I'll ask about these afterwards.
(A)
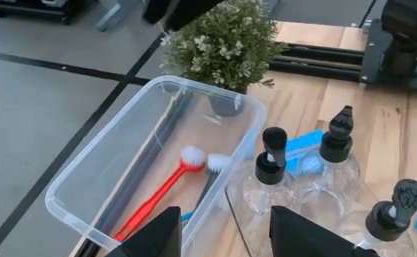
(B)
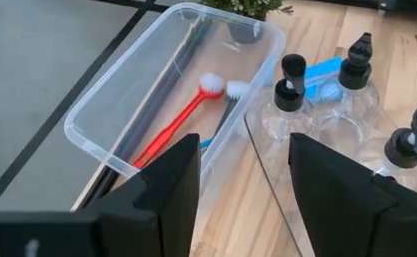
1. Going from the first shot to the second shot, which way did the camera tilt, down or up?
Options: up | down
down
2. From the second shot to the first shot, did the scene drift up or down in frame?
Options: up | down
down
